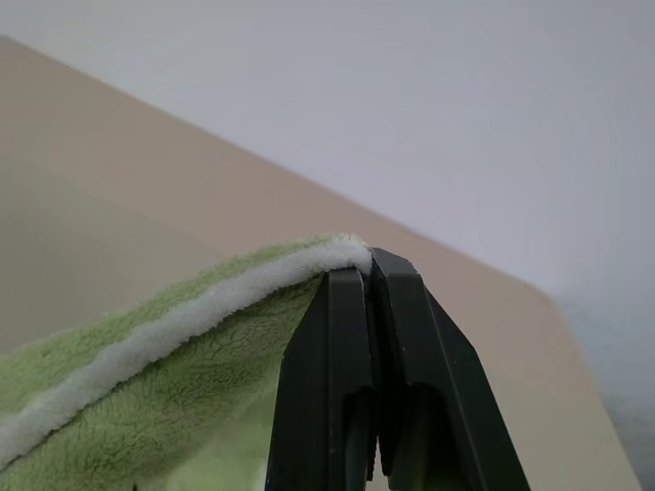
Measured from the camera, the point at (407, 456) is 6 centimeters away.
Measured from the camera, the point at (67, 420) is 8 centimeters away.
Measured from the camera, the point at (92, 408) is 8 centimeters away.
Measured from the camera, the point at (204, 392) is 9 centimeters away.
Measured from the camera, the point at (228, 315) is 8 centimeters away.
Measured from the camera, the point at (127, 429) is 8 centimeters away.
